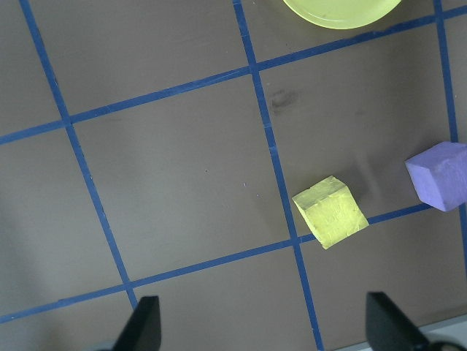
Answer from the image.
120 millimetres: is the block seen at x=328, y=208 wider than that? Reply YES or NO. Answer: NO
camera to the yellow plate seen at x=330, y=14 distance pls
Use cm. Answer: Around 39.9 centimetres
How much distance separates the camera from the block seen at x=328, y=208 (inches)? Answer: Around 15.8 inches
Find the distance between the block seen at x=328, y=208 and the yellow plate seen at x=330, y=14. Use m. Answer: Around 0.229 metres
